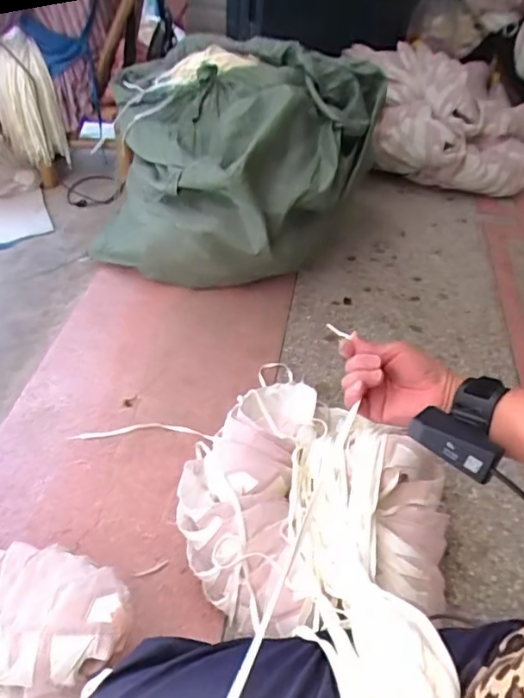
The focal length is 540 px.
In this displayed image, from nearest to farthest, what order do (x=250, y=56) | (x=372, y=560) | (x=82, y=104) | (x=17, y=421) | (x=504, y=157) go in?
(x=372, y=560) < (x=17, y=421) < (x=250, y=56) < (x=82, y=104) < (x=504, y=157)

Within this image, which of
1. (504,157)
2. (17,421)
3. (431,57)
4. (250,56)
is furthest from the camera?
(431,57)

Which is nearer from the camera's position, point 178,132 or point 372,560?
point 372,560

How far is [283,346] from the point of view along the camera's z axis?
4.135ft

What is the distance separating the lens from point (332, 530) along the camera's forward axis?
759mm

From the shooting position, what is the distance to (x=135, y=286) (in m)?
1.354

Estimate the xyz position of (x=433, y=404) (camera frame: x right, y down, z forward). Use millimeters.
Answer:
(150, 49, 470)

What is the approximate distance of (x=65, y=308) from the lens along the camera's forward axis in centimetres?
133.4

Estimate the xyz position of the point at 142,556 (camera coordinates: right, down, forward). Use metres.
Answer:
(-0.196, 0.339, 0.879)

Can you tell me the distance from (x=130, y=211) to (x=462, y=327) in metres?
0.873

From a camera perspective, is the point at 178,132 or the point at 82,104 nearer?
the point at 178,132

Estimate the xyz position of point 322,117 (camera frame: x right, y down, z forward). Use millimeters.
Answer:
(132, -504, 1170)

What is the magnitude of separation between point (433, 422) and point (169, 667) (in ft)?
0.935

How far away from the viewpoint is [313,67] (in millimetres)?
1200

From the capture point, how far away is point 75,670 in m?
0.610

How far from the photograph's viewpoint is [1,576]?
2.200 feet

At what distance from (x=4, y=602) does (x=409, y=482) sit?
58.6cm

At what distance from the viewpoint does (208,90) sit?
3.924 ft

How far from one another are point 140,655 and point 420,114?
1.813 metres

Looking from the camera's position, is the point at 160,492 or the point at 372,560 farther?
the point at 160,492

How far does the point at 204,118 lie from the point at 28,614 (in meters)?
1.029

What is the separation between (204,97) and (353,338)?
911 millimetres

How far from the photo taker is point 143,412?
1.077 metres
